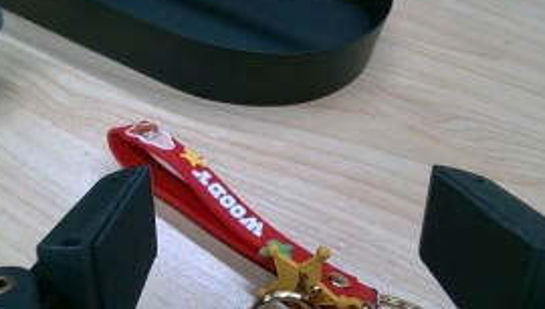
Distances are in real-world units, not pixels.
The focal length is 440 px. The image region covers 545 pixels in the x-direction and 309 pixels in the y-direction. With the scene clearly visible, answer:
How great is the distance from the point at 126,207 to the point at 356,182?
12.0 centimetres

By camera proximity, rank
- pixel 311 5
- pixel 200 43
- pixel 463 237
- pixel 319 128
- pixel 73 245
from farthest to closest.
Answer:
1. pixel 311 5
2. pixel 319 128
3. pixel 200 43
4. pixel 463 237
5. pixel 73 245

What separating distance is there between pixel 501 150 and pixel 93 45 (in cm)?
20.2

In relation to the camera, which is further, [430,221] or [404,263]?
[404,263]

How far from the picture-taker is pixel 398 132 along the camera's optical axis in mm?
211

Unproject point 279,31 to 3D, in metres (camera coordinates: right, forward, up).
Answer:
(0.004, 0.247, 0.068)

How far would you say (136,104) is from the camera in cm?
19.5

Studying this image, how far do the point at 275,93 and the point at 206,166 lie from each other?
5.7 cm

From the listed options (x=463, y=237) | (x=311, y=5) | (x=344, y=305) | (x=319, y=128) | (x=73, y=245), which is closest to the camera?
(x=73, y=245)

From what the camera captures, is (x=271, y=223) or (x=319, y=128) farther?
(x=319, y=128)

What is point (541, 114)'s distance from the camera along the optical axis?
0.240 metres

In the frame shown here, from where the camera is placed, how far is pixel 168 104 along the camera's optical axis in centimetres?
19.8

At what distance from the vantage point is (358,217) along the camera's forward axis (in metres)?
0.173

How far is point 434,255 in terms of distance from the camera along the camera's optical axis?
0.100 m

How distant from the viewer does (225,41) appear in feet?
0.762

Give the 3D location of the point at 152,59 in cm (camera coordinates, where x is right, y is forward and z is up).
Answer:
(-5.4, 19.8, 4.3)

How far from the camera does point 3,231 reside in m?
0.144

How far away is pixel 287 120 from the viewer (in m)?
0.203

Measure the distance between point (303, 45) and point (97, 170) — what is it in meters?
0.130

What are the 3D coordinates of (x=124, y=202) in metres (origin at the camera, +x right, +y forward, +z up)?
(-0.028, 0.083, -0.009)

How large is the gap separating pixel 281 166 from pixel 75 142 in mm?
85

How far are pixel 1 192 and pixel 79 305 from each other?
11.0 centimetres
